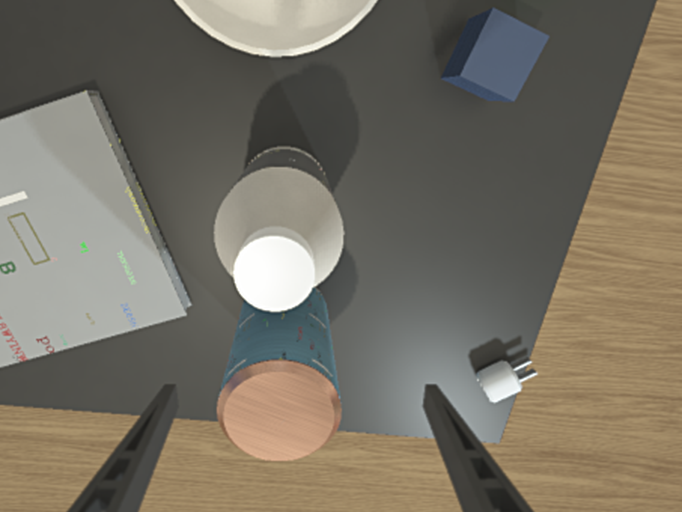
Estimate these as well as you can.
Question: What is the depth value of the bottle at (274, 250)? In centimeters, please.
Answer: 15.8 cm.

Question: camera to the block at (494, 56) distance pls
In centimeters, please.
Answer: 25.7 cm.

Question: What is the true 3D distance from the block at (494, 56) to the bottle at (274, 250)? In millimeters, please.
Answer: 183 mm.

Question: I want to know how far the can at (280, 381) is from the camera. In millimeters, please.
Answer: 216 mm.

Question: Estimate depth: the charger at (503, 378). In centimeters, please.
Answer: 35.2 cm.

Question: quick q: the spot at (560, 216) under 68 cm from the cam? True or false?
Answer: True.

